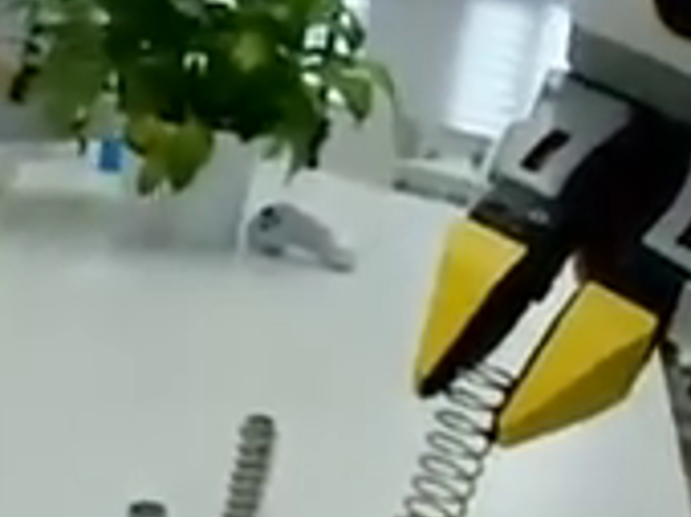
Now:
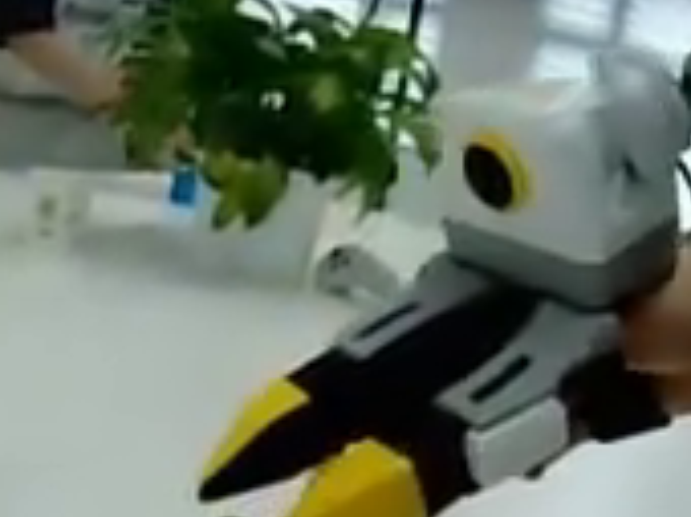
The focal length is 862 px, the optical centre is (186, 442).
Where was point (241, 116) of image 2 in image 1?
[162, 78]
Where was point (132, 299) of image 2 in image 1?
[59, 272]
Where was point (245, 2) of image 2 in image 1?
out of view
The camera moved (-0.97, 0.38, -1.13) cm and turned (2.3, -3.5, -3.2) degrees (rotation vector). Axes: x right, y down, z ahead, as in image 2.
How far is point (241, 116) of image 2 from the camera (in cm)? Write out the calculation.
Match in image 1: (162, 78)
Lens distortion: too large to triangulate
Depth by eye ≈ 82.0 cm
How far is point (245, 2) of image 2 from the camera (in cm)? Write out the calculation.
Match in image 1: out of view, so can't triangulate
Depth by eye ≈ 84.2 cm
